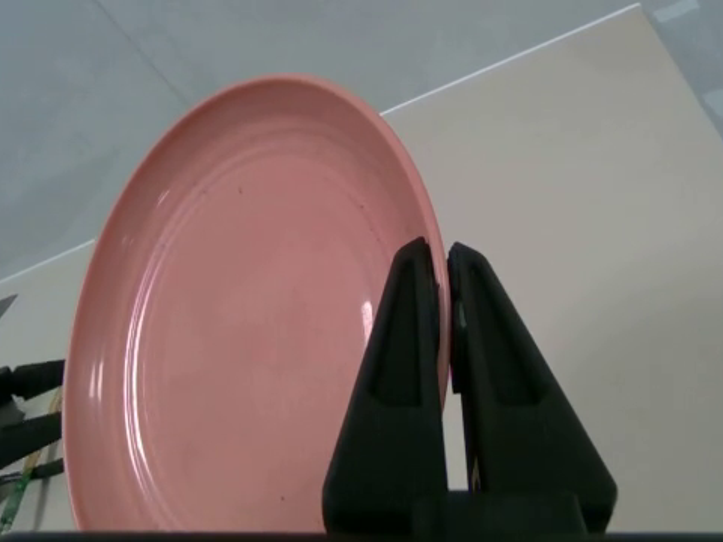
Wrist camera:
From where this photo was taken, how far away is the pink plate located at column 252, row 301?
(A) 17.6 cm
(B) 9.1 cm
(A) 17.6 cm

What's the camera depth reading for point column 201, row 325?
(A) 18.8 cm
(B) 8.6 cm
(A) 18.8 cm

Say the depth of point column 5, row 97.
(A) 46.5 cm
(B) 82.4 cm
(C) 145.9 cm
(B) 82.4 cm

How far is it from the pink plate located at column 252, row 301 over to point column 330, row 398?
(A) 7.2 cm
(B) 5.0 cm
(B) 5.0 cm

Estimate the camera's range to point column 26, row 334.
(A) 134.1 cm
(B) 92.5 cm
(B) 92.5 cm

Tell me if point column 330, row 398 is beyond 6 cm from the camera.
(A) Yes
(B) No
(A) Yes

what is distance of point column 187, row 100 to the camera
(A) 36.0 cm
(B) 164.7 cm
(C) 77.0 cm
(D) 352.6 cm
(C) 77.0 cm

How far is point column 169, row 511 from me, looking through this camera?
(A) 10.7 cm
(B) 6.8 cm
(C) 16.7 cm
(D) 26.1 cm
(C) 16.7 cm

